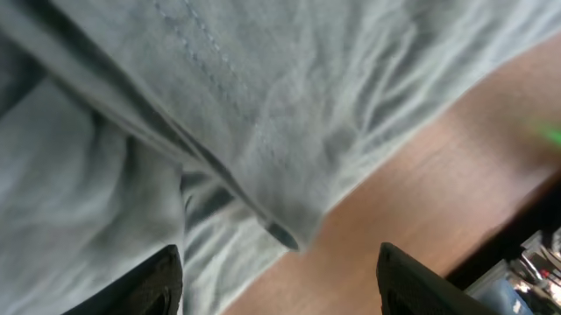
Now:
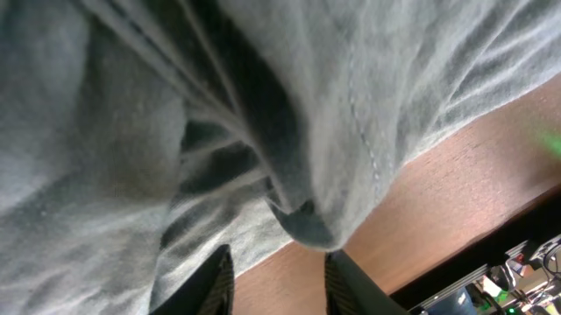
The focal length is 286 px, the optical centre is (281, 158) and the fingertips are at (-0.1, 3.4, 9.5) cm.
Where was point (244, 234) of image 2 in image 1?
[247, 247]
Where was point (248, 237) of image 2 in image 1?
[251, 249]
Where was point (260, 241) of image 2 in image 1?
[262, 252]
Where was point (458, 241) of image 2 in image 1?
[468, 238]
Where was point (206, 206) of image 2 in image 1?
[213, 227]
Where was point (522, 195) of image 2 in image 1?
[518, 187]
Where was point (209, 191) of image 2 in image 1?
[214, 216]
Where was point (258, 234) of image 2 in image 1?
[258, 247]
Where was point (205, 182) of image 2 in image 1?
[211, 209]
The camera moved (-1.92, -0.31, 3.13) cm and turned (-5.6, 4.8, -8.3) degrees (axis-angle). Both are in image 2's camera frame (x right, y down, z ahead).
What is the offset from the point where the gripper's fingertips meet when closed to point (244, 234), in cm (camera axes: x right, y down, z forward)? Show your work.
Same point in image 1: (247, 247)
Lens distortion: small
Corrected for the turn = (247, 247) rotated by (5.6, -4.8, 8.3) degrees = (213, 211)
Disparity in x = 213 - 244 = -31 px
Pixels from centre = 213 - 281 = -68 px
Depth = (focal length × move right - pixels from centre × move ahead) / disparity = (286 × (-1.92) - (-68) × 3.13) / (-31) = (-549.12 - (-212.84)) / (-31) = -336.28 / (-31) = 10.8 cm
Right of the camera = (x - centre x) × depth / focal length = (244 - 281) × 10.8 / 286 = -1.4 cm
Down from the camera = (y - centre y) × depth / focal length = (234 - 158) × 10.8 / 286 = 2.9 cm
Offset = (right, down, depth) - fingertips = (-1.4, 2.9, 10.8) - (-0.1, 3.4, 9.5) = (-1.3, -0.5, 1.3) cm
Between the fingers? maybe
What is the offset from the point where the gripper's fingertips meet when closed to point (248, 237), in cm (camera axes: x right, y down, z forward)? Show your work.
Same point in image 1: (251, 249)
Lens distortion: small
Corrected for the turn = (251, 249) rotated by (5.6, -4.8, 8.3) degrees = (217, 213)
Disparity in x = 217 - 248 = -31 px
Pixels from centre = 217 - 281 = -64 px
Depth = (focal length × move right - pixels from centre × move ahead) / disparity = (286 × (-1.92) - (-64) × 3.13) / (-31) = (-549.12 - (-200.32)) / (-31) = -348.8 / (-31) = 11.3 cm
Right of the camera = (x - centre x) × depth / focal length = (248 - 281) × 11.3 / 286 = -1.3 cm
Down from the camera = (y - centre y) × depth / focal length = (237 - 158) × 11.3 / 286 = 3.1 cm
Offset = (right, down, depth) - fingertips = (-1.3, 3.1, 11.3) - (-0.1, 3.4, 9.5) = (-1.2, -0.3, 1.8) cm
Between the fingers? no
